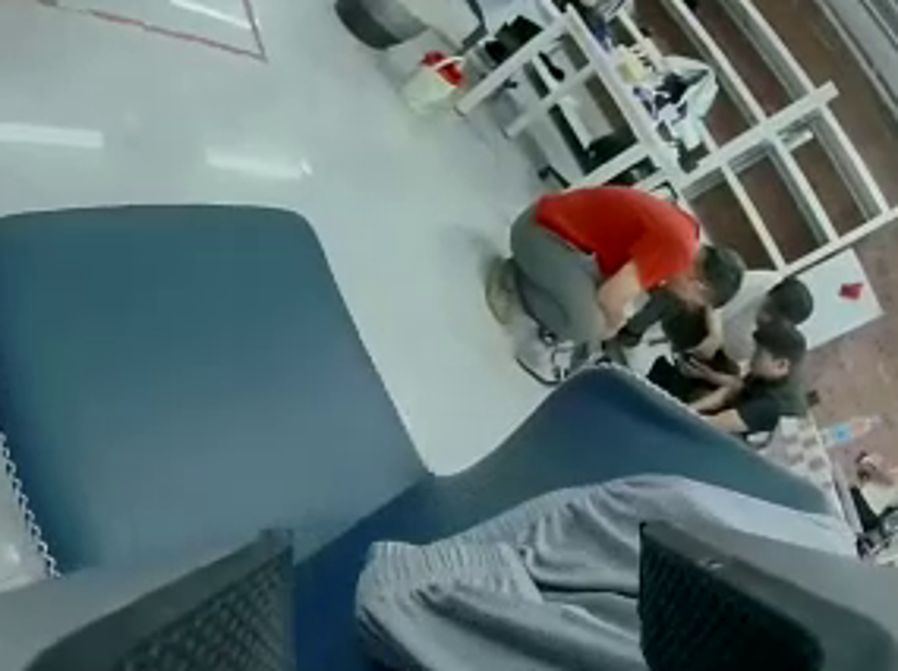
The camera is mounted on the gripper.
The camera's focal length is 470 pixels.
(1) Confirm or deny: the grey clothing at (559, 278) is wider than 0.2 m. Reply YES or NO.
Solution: YES.
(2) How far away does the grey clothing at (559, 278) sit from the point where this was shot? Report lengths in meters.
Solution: Approx. 1.65 m.
